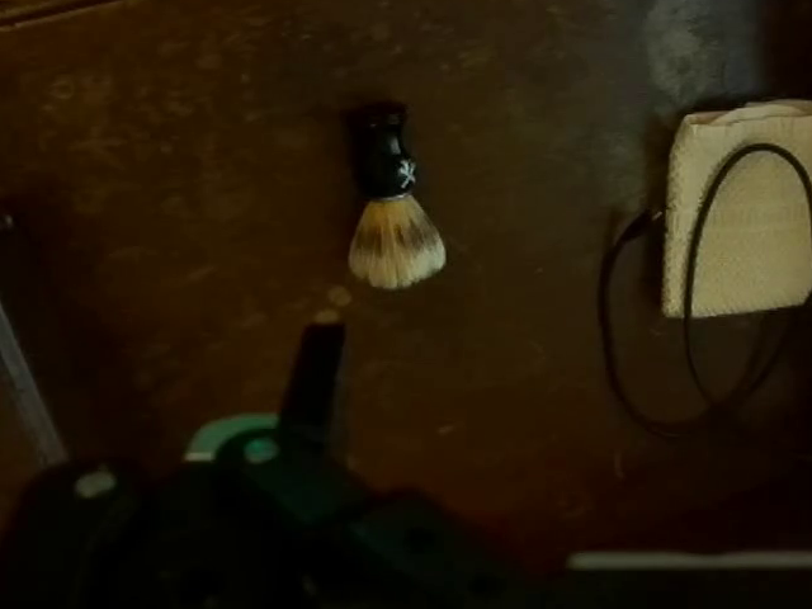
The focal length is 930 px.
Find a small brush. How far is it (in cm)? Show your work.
Position in the image: (399, 250)
Endpoints: (396, 103), (396, 288)
Size in the image = 288 − 103 = 185 px
True size ≈ 10.8 cm
Distance = focal length × true size / size in the image = 930 × 10.8 / 185 = 54.3 cm
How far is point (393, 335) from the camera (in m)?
0.600
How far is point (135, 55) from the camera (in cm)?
51.7
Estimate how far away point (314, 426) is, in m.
0.125
